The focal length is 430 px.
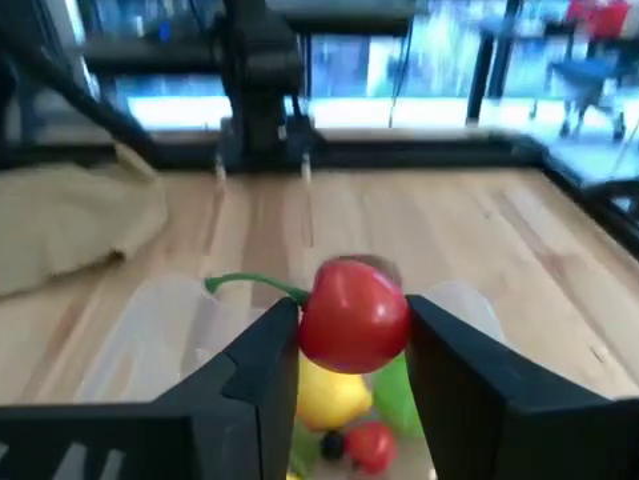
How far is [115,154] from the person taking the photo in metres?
0.58

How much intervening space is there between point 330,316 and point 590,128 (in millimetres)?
3612

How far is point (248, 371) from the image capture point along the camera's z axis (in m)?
0.07

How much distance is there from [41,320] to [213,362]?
326mm

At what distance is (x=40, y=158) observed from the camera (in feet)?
1.85

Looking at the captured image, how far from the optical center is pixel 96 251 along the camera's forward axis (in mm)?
389

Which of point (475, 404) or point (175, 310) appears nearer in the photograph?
point (475, 404)

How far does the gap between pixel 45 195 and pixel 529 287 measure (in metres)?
0.51

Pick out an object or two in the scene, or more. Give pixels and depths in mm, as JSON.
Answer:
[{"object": "red cherry", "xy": [350, 314], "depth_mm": 94}]

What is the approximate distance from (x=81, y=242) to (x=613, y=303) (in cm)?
47.5

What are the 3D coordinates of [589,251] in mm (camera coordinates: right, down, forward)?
(267, 11, 431)

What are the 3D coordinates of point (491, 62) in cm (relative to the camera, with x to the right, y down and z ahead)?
(119.6, -123.4, 301.9)

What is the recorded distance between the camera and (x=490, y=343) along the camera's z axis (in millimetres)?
77

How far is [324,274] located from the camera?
0.10 meters

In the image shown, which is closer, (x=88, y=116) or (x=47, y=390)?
(x=47, y=390)

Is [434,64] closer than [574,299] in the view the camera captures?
No

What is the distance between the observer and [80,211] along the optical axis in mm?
451

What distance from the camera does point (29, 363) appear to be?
0.964ft
